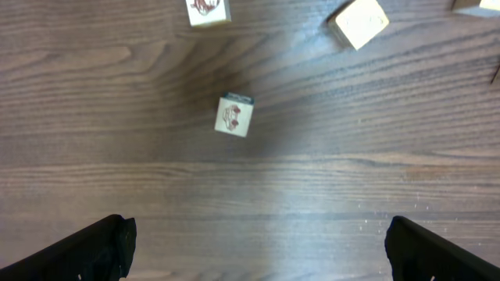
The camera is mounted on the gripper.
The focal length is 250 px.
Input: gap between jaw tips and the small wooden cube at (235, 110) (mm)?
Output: 141
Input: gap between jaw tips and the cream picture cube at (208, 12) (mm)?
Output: 171
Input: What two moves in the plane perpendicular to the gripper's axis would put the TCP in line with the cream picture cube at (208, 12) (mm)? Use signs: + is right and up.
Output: -32, 75
